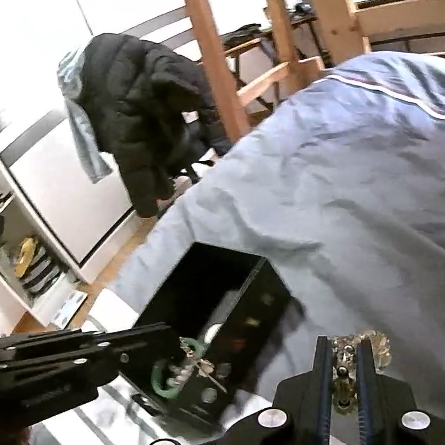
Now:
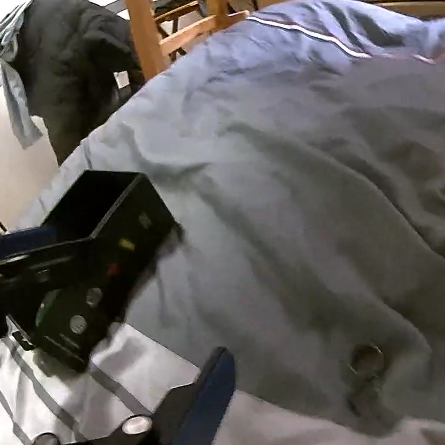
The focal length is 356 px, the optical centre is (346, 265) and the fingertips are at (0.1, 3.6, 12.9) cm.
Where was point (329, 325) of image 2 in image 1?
out of view
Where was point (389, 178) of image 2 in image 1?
out of view
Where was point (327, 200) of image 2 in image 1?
[438, 287]
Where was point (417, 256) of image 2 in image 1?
out of view
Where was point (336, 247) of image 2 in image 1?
out of view
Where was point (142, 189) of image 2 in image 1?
[265, 272]
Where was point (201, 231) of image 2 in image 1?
[321, 309]
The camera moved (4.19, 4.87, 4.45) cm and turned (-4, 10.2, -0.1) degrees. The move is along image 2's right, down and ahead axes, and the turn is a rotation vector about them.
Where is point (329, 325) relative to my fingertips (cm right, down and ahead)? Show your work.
Same point in image 1: out of view, so can't triangulate
Estimated depth ≈ 22.0 cm
Right of the camera = (x - centre x) · depth / focal length = (329 - 346) · 22.0 / 356 = -1.1 cm
Down from the camera = (y - centre y) · depth / focal length = (325 - 265) · 22.0 / 356 = 3.7 cm
From the fingertips = (right, down, depth) - fingertips = (-1.1, 3.7, 22.0) - (0.1, 3.6, 12.9) = (-1.2, 0.1, 9.1) cm
Is that point where the fingertips would close? no
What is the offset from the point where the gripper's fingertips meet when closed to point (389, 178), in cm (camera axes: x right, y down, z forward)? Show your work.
Same point in image 1: out of view, so can't triangulate
Estimated depth ≈ 27.6 cm
Right of the camera ≈ 3.4 cm
Down from the camera ≈ -7.0 cm
From the fingertips = (right, down, depth) - fingertips = (3.4, -7.0, 27.6) - (0.1, 3.6, 12.9) = (3.3, -10.6, 14.7) cm
Is that point where the fingertips would close? no
